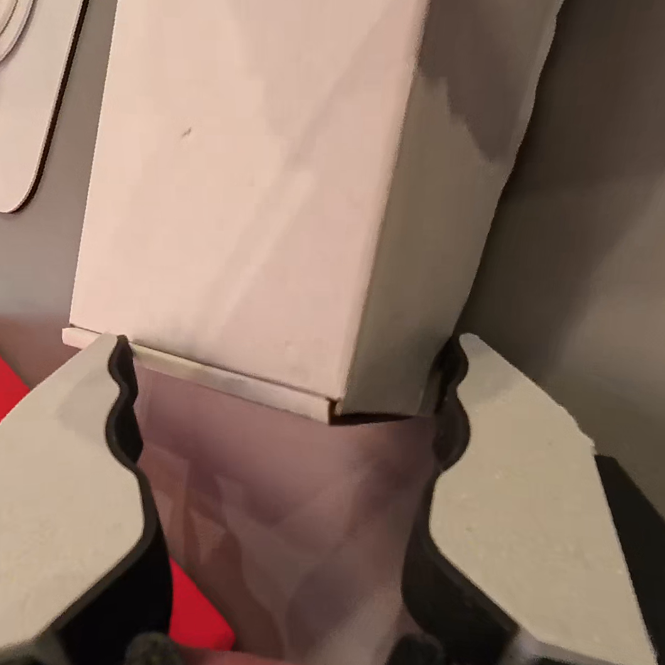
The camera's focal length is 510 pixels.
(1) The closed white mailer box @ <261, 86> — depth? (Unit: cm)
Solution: The closed white mailer box @ <261, 86> is at a depth of 12.0 cm.
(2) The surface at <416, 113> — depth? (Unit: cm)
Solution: The surface at <416, 113> is at a depth of 10.4 cm.
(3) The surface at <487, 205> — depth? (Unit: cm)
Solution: The surface at <487, 205> is at a depth of 13.8 cm.
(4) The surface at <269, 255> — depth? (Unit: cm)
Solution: The surface at <269, 255> is at a depth of 11.5 cm.
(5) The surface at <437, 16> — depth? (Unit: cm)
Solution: The surface at <437, 16> is at a depth of 10.4 cm.
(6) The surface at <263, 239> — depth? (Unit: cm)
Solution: The surface at <263, 239> is at a depth of 11.6 cm.
